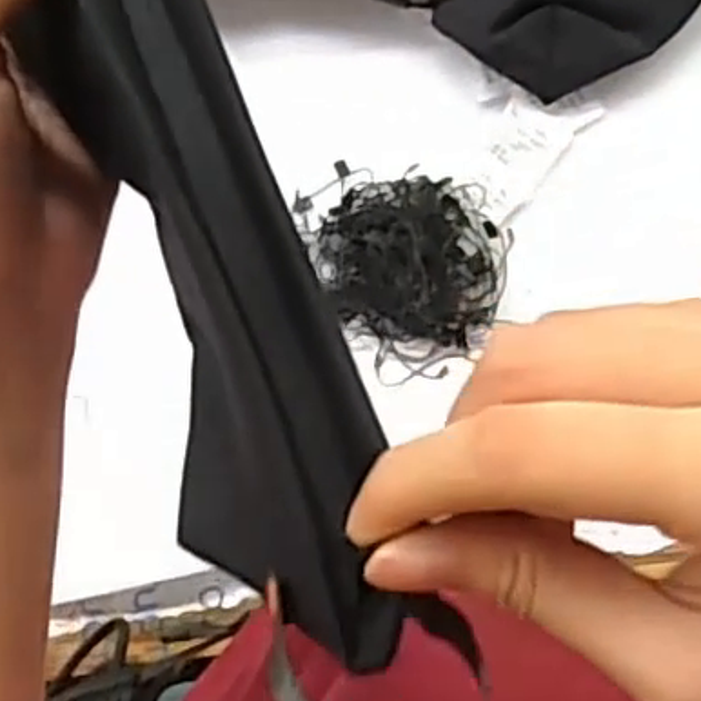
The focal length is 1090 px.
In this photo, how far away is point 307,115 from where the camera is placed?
1.937 feet

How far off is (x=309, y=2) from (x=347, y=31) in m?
0.03

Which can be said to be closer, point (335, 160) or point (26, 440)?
point (26, 440)

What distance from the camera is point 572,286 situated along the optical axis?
1.928ft

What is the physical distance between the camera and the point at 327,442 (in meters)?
0.21

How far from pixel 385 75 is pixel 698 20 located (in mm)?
176

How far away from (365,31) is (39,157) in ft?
1.19

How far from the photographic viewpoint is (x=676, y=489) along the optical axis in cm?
16.5

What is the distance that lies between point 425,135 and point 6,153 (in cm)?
36.3

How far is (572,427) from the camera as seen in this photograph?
0.558 feet

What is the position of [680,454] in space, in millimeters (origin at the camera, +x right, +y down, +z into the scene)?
(50, 16, 165)

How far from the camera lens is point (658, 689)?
0.19 meters

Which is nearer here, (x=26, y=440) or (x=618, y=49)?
(x=26, y=440)

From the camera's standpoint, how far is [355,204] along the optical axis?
0.58m

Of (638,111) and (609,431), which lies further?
(638,111)

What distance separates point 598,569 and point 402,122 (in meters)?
0.43

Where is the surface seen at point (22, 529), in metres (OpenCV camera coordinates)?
(-0.087, 0.047, 0.296)

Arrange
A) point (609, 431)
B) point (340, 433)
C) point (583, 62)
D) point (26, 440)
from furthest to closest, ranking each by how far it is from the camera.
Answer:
1. point (583, 62)
2. point (26, 440)
3. point (340, 433)
4. point (609, 431)

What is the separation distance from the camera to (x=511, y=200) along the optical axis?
0.58m

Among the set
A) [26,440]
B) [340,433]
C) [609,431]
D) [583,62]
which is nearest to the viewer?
[609,431]

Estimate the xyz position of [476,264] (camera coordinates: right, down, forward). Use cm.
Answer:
(6.8, -4.7, 58.2)

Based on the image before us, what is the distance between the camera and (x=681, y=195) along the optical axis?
58.8cm

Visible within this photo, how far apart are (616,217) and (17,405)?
393mm
